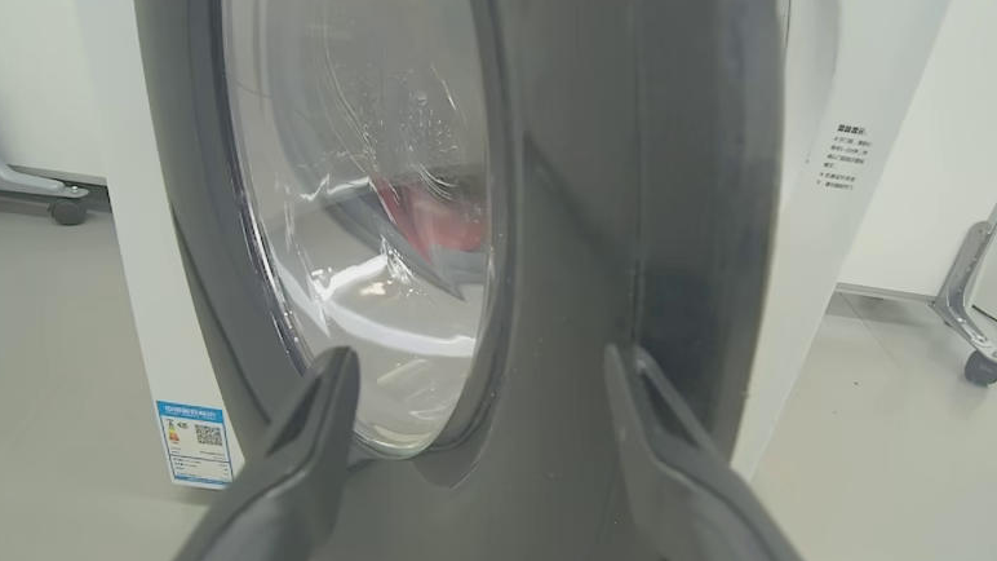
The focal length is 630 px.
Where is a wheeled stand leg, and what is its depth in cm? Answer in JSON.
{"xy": [983, 366], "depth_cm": 95.3}
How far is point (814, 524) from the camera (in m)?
0.684
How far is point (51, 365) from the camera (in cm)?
76.4
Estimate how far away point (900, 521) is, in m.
0.700
